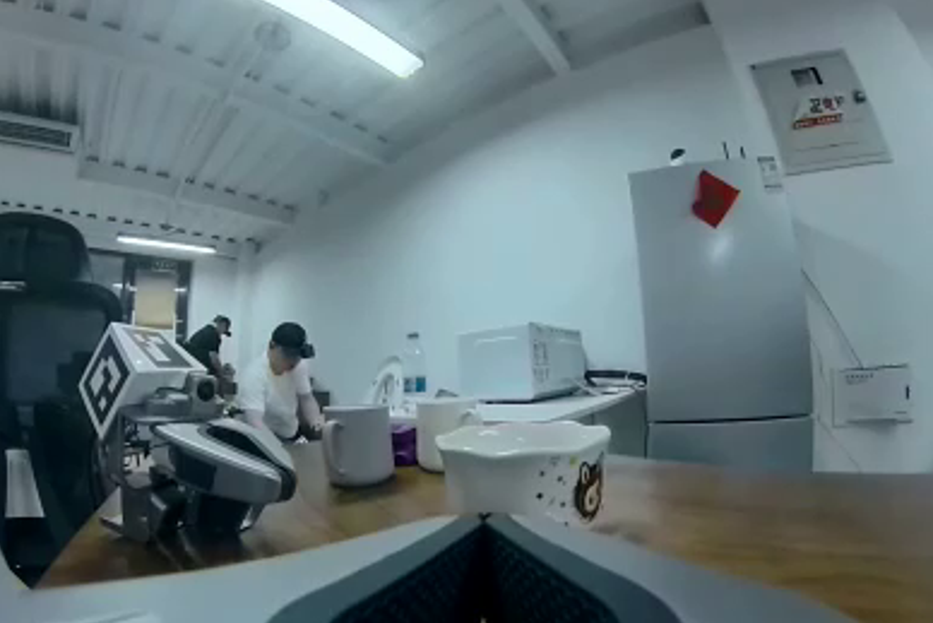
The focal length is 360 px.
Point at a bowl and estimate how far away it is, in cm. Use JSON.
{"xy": [525, 465], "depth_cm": 16.1}
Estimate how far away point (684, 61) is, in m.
1.498
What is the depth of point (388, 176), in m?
2.820
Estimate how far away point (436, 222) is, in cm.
243.1
